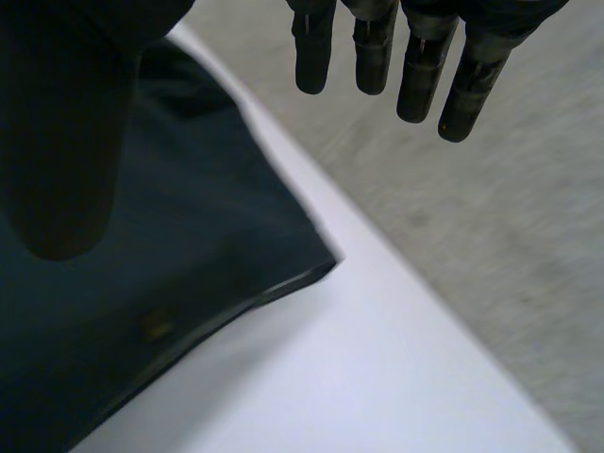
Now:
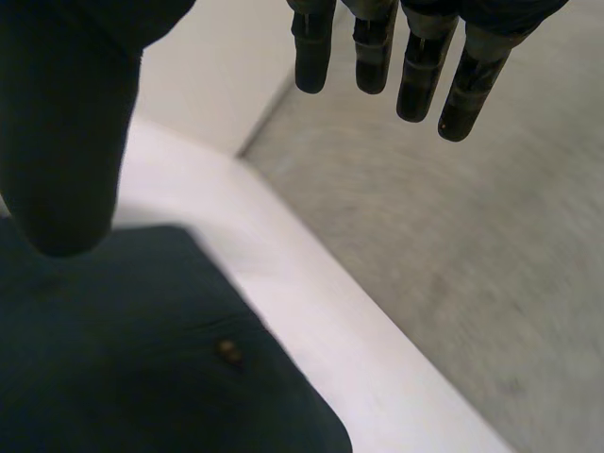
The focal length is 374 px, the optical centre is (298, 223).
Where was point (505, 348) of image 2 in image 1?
[416, 186]
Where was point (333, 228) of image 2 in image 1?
[259, 73]
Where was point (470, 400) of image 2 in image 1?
[382, 233]
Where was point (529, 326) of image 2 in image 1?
[439, 164]
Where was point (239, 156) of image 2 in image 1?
out of view
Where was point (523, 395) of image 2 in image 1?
[426, 226]
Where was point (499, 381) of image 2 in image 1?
[408, 215]
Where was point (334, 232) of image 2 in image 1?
[260, 77]
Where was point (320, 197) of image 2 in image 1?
[244, 37]
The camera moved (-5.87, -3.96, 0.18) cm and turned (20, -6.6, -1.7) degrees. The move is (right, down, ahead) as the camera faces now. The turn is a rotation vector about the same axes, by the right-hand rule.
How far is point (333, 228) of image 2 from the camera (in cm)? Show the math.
Same point in image 1: (259, 73)
Lens distortion: small
With the camera's turn undone = (259, 73) rotated by (-20, 6.6, 1.7) degrees = (306, 211)
Shift in x = 306 - 333 = -27 px
Pixels from centre = 306 - 298 = 8 px
Depth = (focal length · move right - pixels from centre · move ahead) / shift = (374 · (-5.87) - 8 · 0.18) / (-27) = (-2195.38 - 1.44) / (-27) = -2196.82 / (-27) = 81.4 cm
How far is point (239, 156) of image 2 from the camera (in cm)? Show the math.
Same point in image 1: out of view, so can't triangulate
Depth by eye ≈ 98.7 cm
